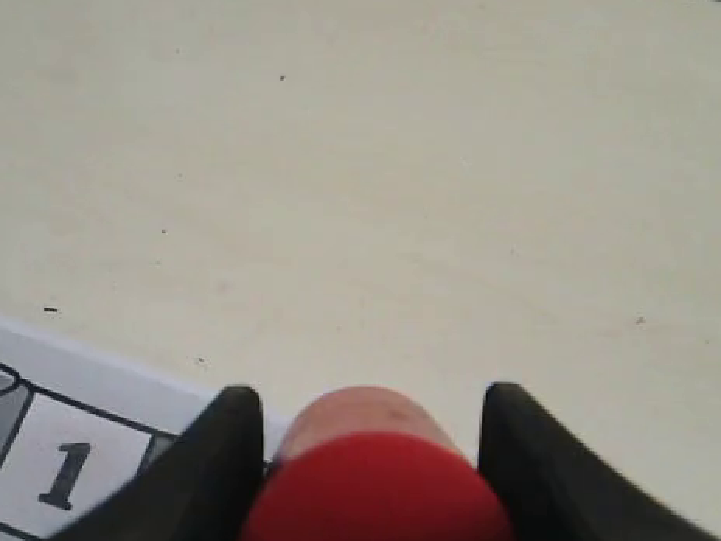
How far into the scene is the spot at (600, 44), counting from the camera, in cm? 35.3 centimetres
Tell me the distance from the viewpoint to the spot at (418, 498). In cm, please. 8.9 centimetres
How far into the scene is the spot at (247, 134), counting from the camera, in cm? 32.2 centimetres
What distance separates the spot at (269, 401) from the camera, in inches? 11.3 inches
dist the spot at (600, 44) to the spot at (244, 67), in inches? 6.4 inches
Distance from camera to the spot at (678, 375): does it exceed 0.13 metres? yes
